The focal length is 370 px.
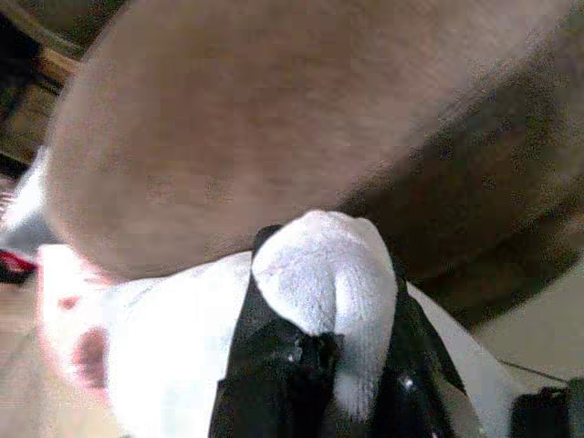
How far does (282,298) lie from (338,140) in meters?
0.111

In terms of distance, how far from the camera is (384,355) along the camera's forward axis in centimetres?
5.8

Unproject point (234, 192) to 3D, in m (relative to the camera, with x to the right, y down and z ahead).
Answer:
(-0.027, -0.010, 0.178)

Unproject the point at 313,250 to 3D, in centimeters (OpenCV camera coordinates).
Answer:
(0.4, 0.6, 6.3)

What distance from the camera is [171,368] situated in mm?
108

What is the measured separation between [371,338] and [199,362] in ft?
0.193

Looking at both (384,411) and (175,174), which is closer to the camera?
(384,411)

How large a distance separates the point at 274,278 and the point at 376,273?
0.017 m

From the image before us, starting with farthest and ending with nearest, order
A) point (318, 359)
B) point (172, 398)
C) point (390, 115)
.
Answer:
point (390, 115) → point (172, 398) → point (318, 359)

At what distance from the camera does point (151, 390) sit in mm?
113

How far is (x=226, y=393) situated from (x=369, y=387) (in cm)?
2.3

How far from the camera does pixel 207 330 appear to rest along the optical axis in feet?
0.324

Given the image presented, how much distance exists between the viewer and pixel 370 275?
61 millimetres

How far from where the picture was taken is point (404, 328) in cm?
6.1

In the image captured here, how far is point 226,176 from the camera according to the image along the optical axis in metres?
0.179

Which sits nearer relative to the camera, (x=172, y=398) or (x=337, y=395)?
(x=337, y=395)

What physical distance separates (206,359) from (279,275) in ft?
0.162

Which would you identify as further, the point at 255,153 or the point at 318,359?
the point at 255,153

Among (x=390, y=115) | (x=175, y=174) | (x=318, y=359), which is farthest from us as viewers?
(x=175, y=174)

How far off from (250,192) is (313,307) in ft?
0.396

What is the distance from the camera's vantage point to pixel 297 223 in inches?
2.75

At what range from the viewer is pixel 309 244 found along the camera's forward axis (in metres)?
0.064

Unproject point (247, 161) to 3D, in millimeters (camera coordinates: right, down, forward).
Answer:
(-20, -24, 174)
